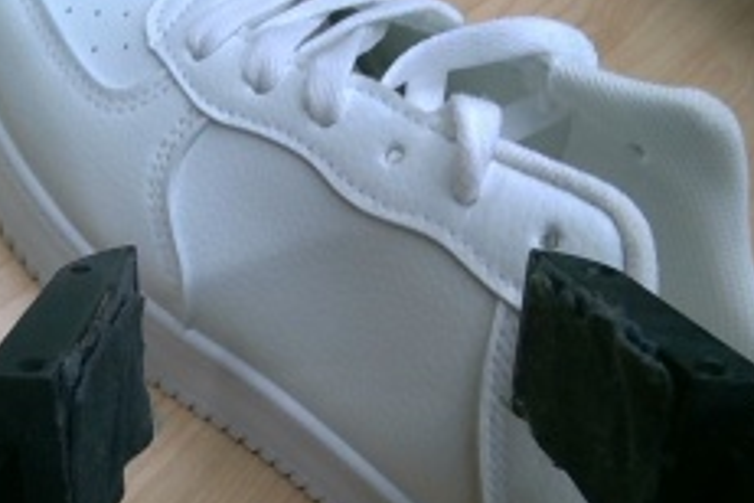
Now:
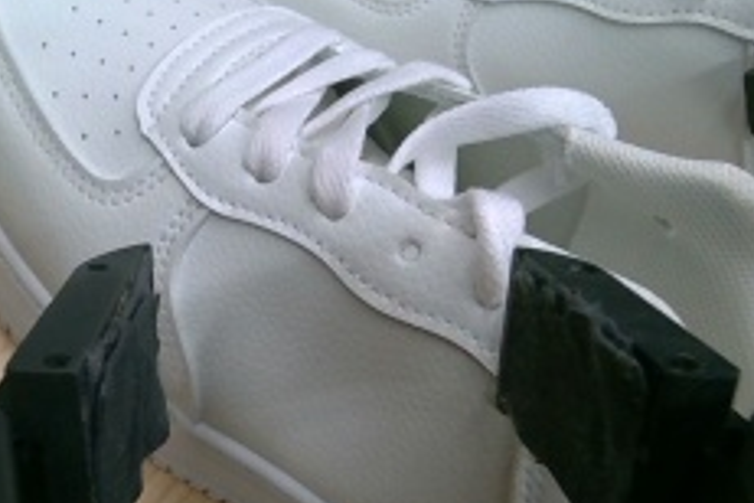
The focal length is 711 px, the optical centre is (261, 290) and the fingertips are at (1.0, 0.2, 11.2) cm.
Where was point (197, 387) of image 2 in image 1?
[188, 290]
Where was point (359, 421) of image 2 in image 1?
[338, 322]
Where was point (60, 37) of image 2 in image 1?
out of view
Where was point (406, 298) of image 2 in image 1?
[388, 198]
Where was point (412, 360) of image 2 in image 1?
[392, 258]
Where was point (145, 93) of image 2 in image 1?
[154, 11]
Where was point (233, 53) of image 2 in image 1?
out of view
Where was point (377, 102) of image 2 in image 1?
[372, 29]
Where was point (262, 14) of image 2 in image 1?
out of view
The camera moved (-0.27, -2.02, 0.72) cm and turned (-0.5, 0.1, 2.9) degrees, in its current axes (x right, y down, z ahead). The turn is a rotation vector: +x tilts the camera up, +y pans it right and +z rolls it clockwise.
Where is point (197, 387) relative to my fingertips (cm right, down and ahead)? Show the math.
Match in image 1: (188, 290)
Lens distortion: small
Corrected for the turn = (188, 290) rotated by (0.5, -0.1, -2.9) degrees = (187, 288)
Parallax in y = 288 - 387 = -99 px
Pixels from centre = 288 - 290 = -2 px
Depth = (focal length * move down - pixels from centre * move ahead) / parallax = (711 * (-2.02) - (-2) * 0.72) / (-99) = (-1436.22 - (-1.44)) / (-99) = -1434.78 / (-99) = 14.5 cm
Right of the camera = (x - centre x) * depth / focal length = (197 - 261) * 14.5 / 711 = -1.3 cm
Down from the camera = (y - centre y) * depth / focal length = (387 - 290) * 14.5 / 711 = 2.0 cm
From the fingertips = (right, down, depth) - fingertips = (-1.3, 2.0, 14.5) - (1.0, 0.2, 11.2) = (-2.3, 1.8, 3.3) cm
Between the fingers? no
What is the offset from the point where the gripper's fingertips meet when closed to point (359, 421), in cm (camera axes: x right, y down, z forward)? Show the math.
Match in image 1: (338, 322)
Lens distortion: small
Corrected for the turn = (338, 322) rotated by (0.5, -0.1, -2.9) degrees = (338, 312)
Parallax in y = 312 - 421 = -109 px
Pixels from centre = 312 - 290 = 22 px
Depth = (focal length * move down - pixels from centre * move ahead) / parallax = (711 * (-2.02) - 22 * 0.72) / (-109) = (-1436.22 - 15.84) / (-109) = -1452.06 / (-109) = 13.3 cm
Right of the camera = (x - centre x) * depth / focal length = (359 - 261) * 13.3 / 711 = 1.8 cm
Down from the camera = (y - centre y) * depth / focal length = (421 - 290) * 13.3 / 711 = 2.5 cm
From the fingertips = (right, down, depth) - fingertips = (1.8, 2.5, 13.3) - (1.0, 0.2, 11.2) = (0.8, 2.3, 2.1) cm
Between the fingers? no
